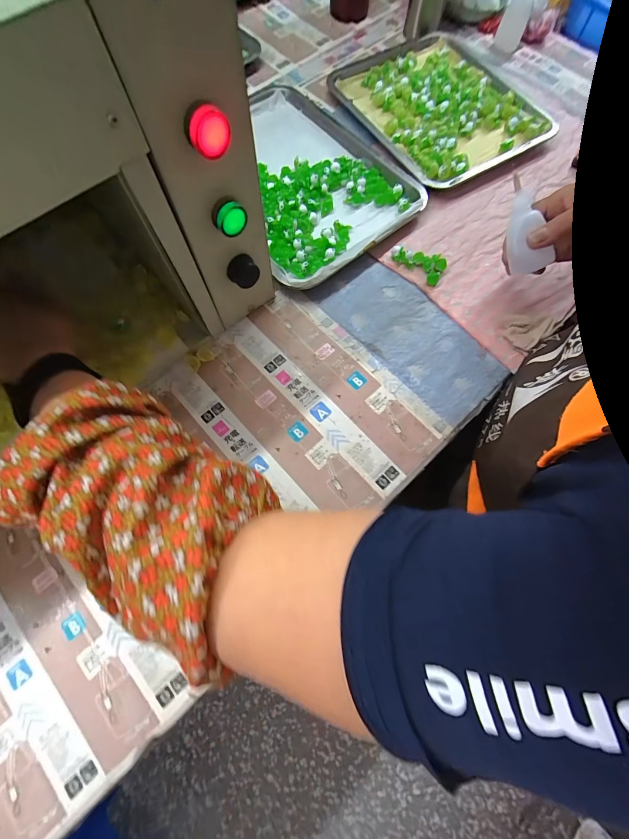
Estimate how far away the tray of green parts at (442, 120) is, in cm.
51.6
